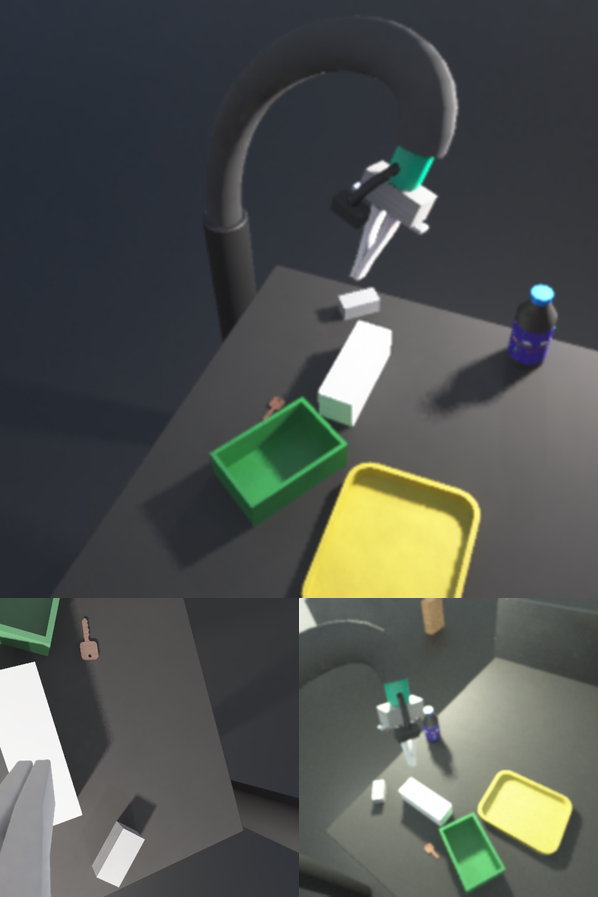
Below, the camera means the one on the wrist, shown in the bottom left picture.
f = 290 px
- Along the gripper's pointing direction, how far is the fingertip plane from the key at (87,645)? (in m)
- Roughly 0.259 m.
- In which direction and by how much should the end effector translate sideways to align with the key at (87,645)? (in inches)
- Right by 0.6 in.
